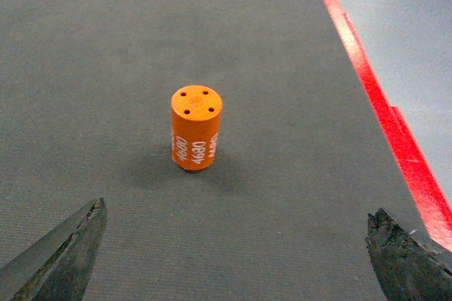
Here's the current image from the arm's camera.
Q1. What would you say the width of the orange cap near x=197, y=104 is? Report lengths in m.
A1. Probably around 0.041 m.

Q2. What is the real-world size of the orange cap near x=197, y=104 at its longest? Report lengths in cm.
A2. It measures roughly 8.3 cm.

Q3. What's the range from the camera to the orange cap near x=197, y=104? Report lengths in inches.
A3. Approximately 10.4 in.

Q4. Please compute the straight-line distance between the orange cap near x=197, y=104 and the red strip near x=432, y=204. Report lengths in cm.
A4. Roughly 25.5 cm in a straight line.

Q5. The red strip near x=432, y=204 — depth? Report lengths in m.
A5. The depth is 0.307 m.

